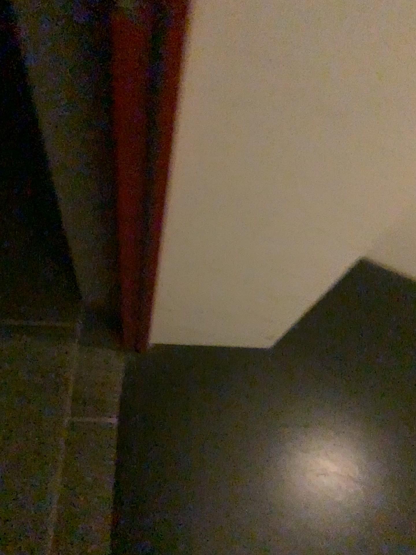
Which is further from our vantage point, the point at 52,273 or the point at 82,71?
the point at 52,273

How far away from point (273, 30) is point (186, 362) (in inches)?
34.4

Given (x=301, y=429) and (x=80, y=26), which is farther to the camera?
(x=301, y=429)

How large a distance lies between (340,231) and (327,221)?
0.12ft

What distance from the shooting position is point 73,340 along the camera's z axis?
1.10m

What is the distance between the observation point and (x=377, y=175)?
52 centimetres

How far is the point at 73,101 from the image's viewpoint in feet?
1.80

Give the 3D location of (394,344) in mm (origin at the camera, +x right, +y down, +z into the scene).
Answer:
(503, 195, 1229)

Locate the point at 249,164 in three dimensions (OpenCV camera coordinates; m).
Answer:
(0.05, -0.12, 0.51)

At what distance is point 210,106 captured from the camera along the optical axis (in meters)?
0.43

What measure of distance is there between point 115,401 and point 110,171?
63cm

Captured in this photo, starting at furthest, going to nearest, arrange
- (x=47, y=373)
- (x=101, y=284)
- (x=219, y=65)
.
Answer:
(x=47, y=373) → (x=101, y=284) → (x=219, y=65)

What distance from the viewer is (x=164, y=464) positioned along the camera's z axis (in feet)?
3.33

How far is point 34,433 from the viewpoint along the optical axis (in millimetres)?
1006

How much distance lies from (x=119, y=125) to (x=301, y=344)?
2.76ft

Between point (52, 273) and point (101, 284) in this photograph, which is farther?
point (52, 273)

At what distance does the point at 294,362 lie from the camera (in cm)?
116

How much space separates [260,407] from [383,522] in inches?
14.5

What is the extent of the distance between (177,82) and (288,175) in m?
0.18

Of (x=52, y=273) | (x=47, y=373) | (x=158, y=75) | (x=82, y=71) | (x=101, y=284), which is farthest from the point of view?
(x=52, y=273)

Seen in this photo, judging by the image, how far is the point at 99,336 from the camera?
1.12 metres

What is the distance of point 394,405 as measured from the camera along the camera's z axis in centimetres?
115

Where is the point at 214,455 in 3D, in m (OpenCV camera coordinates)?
(0.02, 0.42, 1.04)
